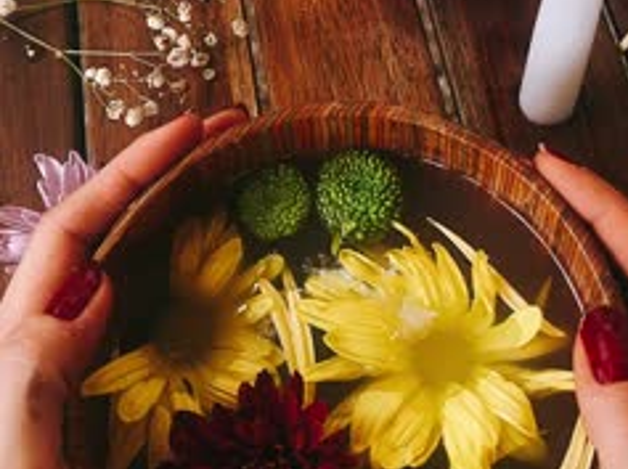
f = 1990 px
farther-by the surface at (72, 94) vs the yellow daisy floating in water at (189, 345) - 0.122 m.
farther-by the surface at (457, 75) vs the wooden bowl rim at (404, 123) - 0.113 m.
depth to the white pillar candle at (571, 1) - 0.671 m.
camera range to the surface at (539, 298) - 0.628 m.
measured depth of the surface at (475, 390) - 0.624 m.
